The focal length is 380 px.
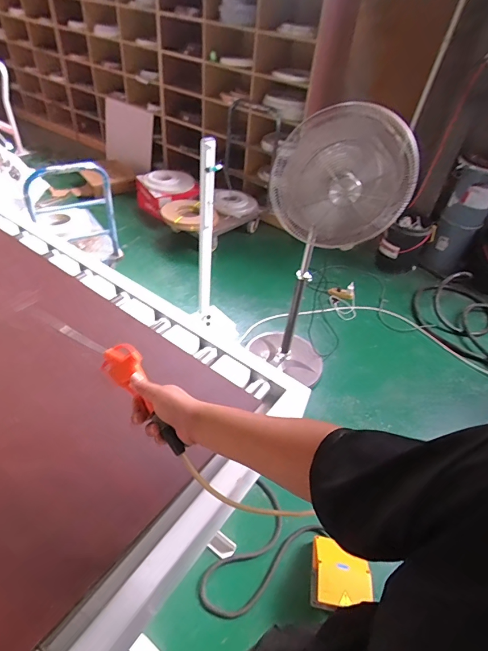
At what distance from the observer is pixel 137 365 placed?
2.050 ft

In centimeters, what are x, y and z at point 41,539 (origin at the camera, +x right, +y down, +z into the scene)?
(-31.6, 33.4, 59.5)

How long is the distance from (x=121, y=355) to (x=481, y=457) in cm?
52.4

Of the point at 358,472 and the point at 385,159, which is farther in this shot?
the point at 385,159

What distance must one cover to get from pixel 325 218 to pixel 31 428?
3.751ft

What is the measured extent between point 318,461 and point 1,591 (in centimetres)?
50.0

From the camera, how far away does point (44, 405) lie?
764 millimetres

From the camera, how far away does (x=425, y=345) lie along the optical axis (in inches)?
93.98

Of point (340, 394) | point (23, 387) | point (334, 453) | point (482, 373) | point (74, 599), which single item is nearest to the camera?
point (334, 453)

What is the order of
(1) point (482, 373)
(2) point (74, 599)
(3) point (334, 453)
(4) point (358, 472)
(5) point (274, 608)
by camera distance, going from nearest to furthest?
1. (4) point (358, 472)
2. (3) point (334, 453)
3. (2) point (74, 599)
4. (5) point (274, 608)
5. (1) point (482, 373)

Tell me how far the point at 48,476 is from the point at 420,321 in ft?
7.955

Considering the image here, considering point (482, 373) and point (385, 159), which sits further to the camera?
point (482, 373)

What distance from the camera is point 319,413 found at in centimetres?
180.0

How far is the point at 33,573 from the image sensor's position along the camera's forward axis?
56.8cm

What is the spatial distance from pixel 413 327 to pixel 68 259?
2114mm

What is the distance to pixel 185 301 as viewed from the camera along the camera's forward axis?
2430mm

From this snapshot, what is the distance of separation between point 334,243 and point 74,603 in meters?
1.290

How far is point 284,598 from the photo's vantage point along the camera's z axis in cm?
125.9

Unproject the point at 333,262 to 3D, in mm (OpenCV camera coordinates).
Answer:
(658, -462, 2803)

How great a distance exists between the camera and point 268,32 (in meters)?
2.270

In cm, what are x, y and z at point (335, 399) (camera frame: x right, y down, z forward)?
(45.3, 36.8, 189.2)

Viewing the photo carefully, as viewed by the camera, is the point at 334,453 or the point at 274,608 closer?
the point at 334,453

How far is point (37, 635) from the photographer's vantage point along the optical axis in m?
0.527
